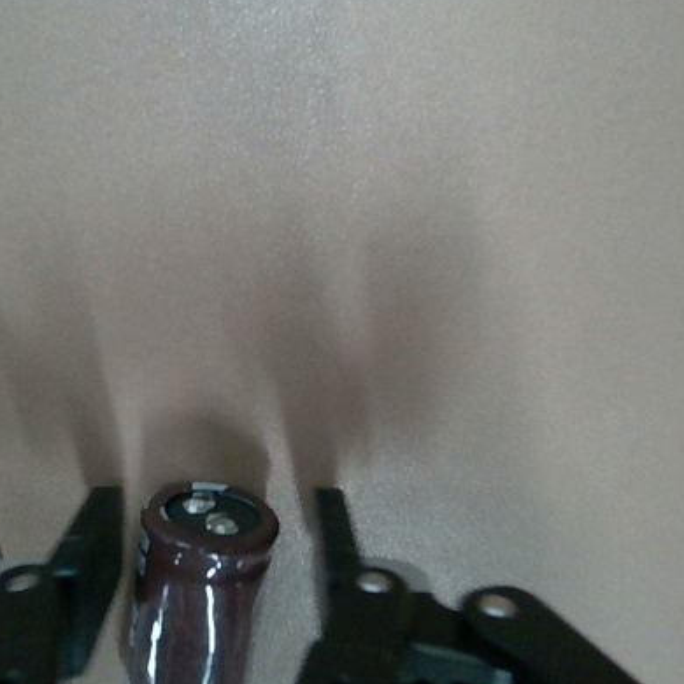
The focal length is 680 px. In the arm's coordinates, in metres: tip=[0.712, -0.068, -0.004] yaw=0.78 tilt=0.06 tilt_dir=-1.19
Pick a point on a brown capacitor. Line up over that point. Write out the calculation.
Brown capacitor: at (199, 583)
Where the gripper would land: (215, 548)
Offset right in the image ≈ 0.000 m
Offset up in the image ≈ 0.010 m (measured in the arm's xy plane; from this camera angle, the point appears below the landing spot)
Image right, in the arm's axes = (cos(yaw), sin(yaw)) = (cos(0.78), sin(0.78)) = (0.711, 0.703)
Image up, in the arm's axes = (-sin(yaw), cos(yaw)) = (-0.703, 0.711)
Move = offset right × image right + offset up × image up = 0.000 × (0.711, 0.703) + 0.010 × (-0.703, 0.711) = (-0.007, 0.007) m
Goal = tip + move = (0.712, -0.068) + (-0.007, 0.007) = (0.705, -0.061) m
Length of the move = √((-0.007)² + 0.007²) = 0.010 m
Lined up before moving (within 0.02 m)? 0.010 < 0.02, so yes
